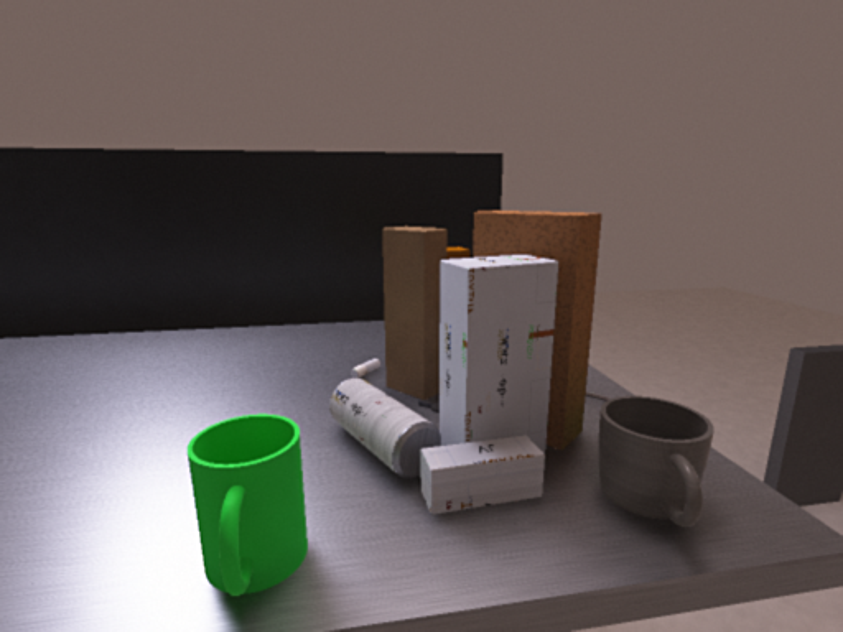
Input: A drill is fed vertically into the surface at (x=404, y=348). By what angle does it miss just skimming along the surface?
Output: 0°
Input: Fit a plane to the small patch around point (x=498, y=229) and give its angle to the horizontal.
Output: 90°
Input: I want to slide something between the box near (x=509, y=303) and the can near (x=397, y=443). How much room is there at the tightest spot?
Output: 8 millimetres
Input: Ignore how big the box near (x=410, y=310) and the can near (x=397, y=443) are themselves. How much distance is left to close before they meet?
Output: 71 millimetres
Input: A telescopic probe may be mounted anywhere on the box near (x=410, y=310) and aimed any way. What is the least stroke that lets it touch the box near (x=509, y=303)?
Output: 119 millimetres
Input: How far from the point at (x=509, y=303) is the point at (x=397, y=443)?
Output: 152 millimetres
